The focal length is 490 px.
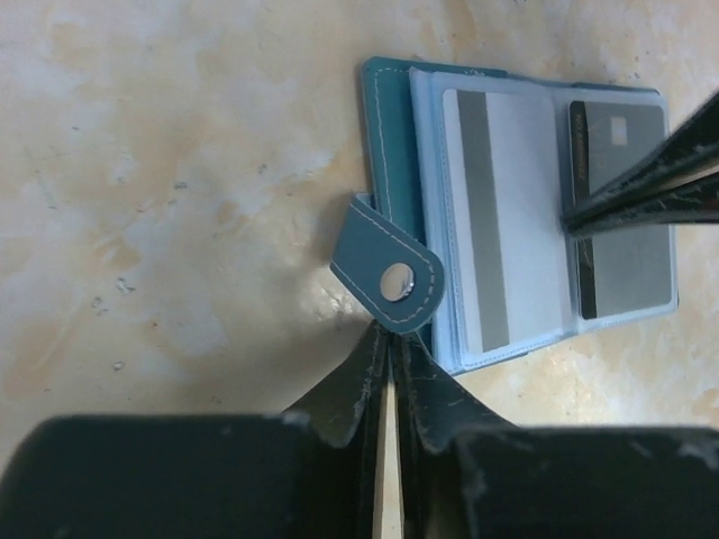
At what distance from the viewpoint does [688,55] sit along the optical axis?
0.239 metres

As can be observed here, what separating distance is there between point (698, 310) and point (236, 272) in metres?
0.244

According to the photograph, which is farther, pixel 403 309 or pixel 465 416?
pixel 403 309

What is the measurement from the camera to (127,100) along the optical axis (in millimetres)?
121

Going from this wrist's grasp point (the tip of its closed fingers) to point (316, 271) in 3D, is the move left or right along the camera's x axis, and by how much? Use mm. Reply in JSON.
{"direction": "left", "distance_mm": 22}

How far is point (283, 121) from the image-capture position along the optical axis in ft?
0.458

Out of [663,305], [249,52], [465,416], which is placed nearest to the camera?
[465,416]

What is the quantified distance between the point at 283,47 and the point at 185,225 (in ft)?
0.189

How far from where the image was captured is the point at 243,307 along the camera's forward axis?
0.135 metres

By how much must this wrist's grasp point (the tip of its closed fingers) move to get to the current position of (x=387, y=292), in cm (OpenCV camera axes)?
(-0.2, -1.3, -2.3)

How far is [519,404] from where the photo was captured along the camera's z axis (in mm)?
185

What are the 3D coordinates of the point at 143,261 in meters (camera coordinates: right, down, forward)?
(-0.053, -0.002, 0.124)

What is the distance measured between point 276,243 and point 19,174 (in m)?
0.061

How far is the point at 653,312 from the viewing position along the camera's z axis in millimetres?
201

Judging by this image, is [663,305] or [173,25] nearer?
[173,25]

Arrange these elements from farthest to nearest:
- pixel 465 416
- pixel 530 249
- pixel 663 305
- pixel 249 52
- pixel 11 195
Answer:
pixel 663 305 → pixel 530 249 → pixel 249 52 → pixel 11 195 → pixel 465 416

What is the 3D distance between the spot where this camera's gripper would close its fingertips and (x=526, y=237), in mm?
62

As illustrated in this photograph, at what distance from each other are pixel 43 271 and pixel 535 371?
165 millimetres

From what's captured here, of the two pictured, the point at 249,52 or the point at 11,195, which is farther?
the point at 249,52

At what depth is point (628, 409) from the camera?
218mm

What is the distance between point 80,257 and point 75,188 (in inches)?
0.64

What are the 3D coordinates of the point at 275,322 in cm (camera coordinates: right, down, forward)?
(-2.3, 1.5, 13.9)

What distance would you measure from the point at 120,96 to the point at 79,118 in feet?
0.036

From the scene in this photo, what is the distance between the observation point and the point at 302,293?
5.63 inches

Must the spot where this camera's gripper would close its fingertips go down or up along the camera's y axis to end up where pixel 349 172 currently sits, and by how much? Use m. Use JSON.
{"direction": "up", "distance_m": 0.049}

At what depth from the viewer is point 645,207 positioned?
0.144 m

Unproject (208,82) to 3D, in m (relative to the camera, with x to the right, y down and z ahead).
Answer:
(-0.040, -0.049, 0.130)
